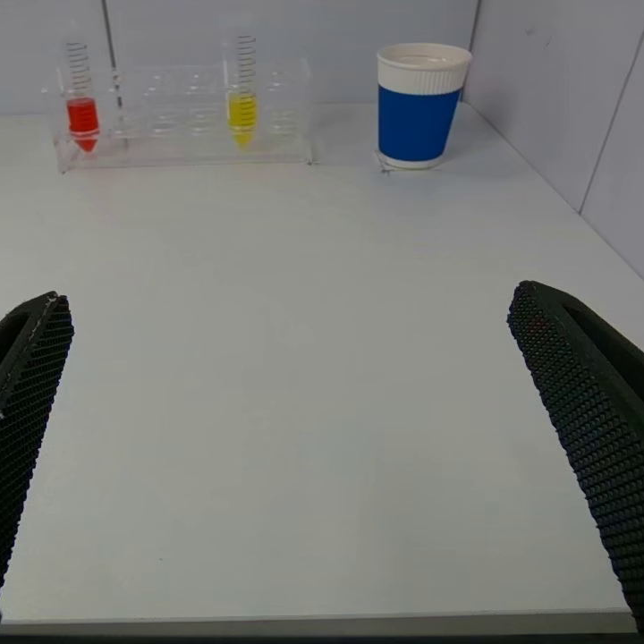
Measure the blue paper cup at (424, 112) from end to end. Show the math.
True span ≈ 11.1 cm
Endpoints: (424, 43), (424, 168)
Apparent span = 168 − 43 = 125 px
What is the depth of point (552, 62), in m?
0.479
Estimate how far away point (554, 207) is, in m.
0.460
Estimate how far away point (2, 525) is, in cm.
8.9
